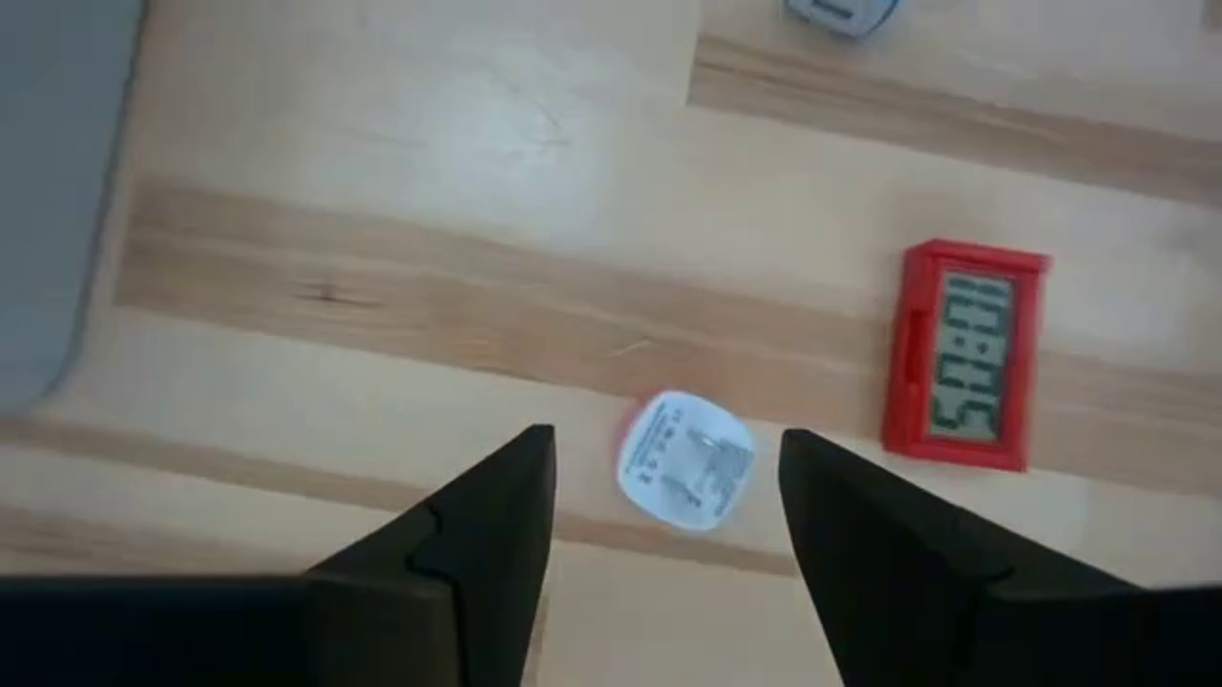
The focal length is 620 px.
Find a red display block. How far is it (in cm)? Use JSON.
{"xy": [967, 355], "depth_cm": 17.4}
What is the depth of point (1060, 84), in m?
0.194
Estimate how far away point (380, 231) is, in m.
0.177
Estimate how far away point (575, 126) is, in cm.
18.3
